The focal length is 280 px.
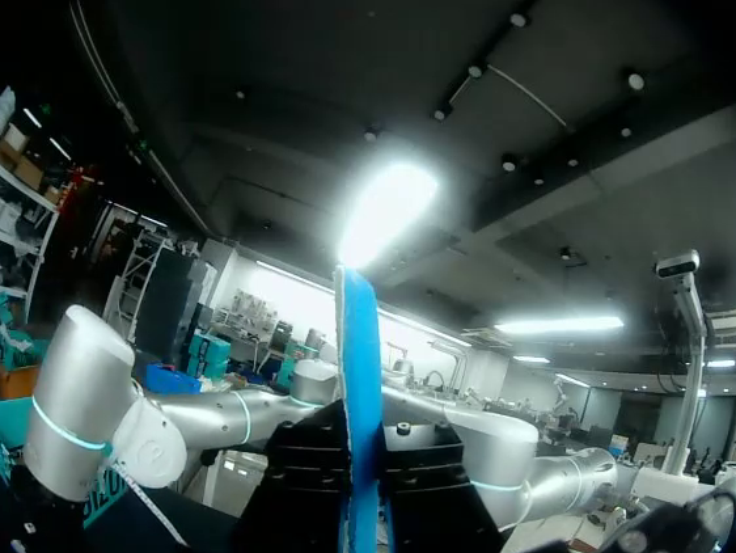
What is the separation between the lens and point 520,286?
9.541ft

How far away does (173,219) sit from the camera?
372.4 centimetres

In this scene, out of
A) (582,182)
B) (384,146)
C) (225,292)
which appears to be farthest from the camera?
(225,292)

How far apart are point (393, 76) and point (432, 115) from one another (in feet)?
1.21

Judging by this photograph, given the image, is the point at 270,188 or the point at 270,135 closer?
the point at 270,135

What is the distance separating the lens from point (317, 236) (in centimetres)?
363.4

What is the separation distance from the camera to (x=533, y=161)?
154.0cm

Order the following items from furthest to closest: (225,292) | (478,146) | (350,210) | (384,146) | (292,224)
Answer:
(225,292) > (292,224) > (350,210) > (384,146) > (478,146)

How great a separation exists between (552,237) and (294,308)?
388.7cm

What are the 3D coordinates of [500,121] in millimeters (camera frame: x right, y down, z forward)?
(823, -975, 1382)

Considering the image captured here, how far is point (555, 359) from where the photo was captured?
427.7 cm

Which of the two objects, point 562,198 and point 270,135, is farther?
point 270,135

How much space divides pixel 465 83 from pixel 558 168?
779 mm

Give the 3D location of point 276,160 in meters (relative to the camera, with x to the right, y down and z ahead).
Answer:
(-0.871, -1.129, 2.410)

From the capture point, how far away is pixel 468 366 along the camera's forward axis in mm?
4572

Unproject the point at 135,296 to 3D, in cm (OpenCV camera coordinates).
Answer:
(-336.3, 23.8, 295.1)

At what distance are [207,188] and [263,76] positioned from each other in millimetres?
2211

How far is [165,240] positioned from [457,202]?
4.01m

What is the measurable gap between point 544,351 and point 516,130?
4.51m

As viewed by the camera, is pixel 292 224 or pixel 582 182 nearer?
pixel 582 182

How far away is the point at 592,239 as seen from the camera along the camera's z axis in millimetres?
1839

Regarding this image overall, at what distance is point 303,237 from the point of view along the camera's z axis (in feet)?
12.53

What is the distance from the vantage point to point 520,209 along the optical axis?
1.74 meters
